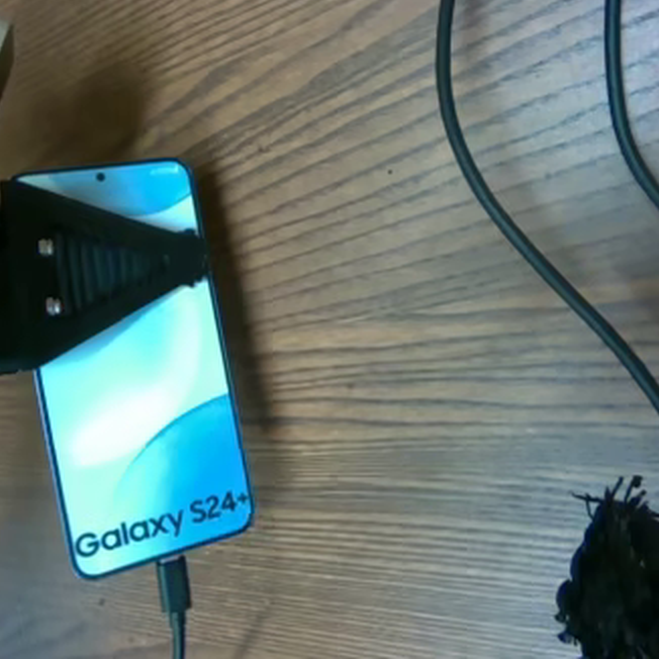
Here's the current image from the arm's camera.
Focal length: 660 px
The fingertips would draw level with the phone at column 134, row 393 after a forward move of 14.5 cm.
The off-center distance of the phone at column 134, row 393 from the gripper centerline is 5.3 cm left.
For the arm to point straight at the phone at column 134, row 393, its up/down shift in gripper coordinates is 7.1 cm down.
